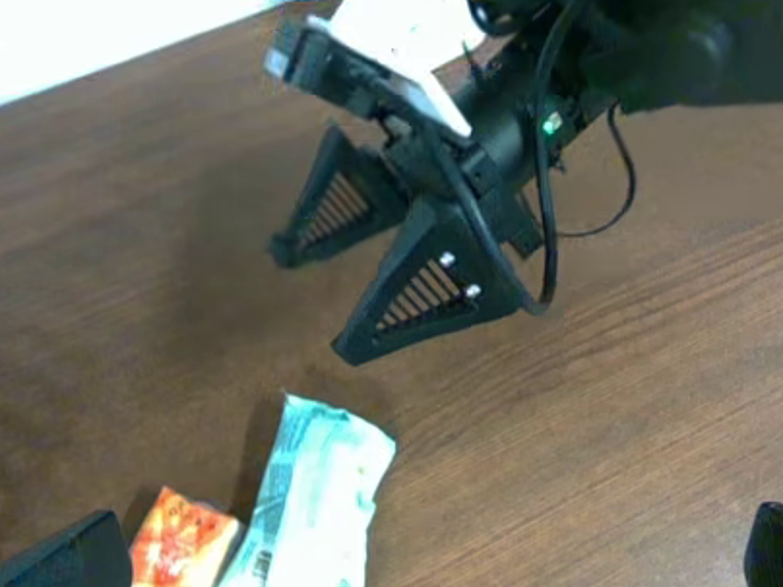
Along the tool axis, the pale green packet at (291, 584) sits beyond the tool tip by 15.6 centimeters.
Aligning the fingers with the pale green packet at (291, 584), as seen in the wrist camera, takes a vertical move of 18.8 centimeters down.
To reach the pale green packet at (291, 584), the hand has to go left.
